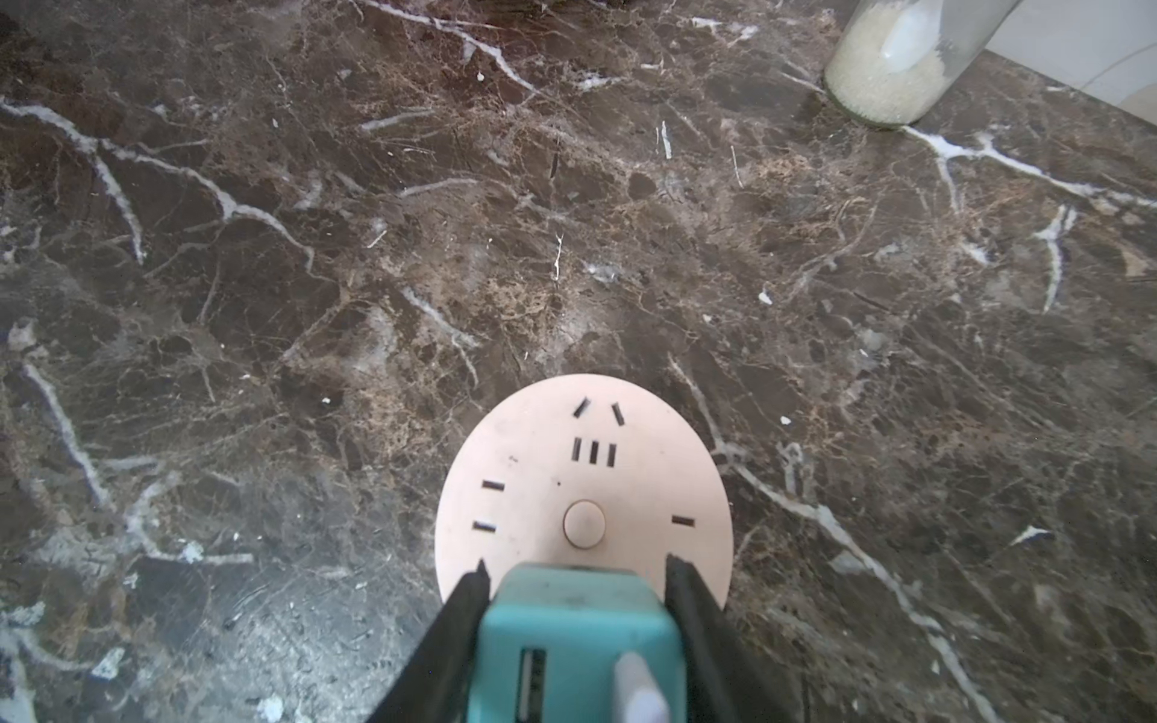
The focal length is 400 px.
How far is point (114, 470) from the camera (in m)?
0.169
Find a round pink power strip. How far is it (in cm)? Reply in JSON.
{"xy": [584, 480], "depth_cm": 14.2}
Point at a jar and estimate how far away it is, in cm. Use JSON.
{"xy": [910, 43], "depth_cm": 20.5}
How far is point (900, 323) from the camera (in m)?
0.196
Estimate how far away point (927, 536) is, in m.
0.164
